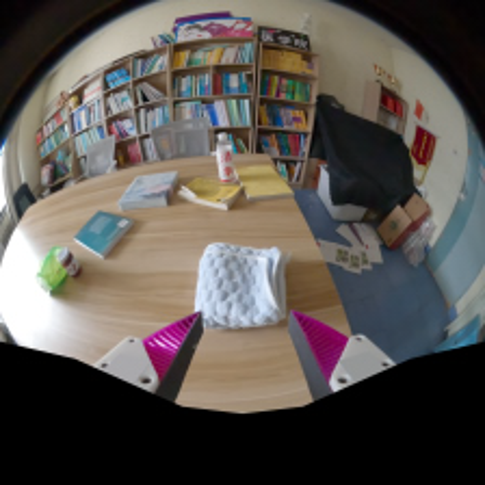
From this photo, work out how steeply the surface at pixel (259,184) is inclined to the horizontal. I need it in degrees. 1
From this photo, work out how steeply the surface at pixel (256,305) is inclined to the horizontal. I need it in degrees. 10
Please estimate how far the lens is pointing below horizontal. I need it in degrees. 46
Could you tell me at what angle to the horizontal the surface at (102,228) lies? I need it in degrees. 1
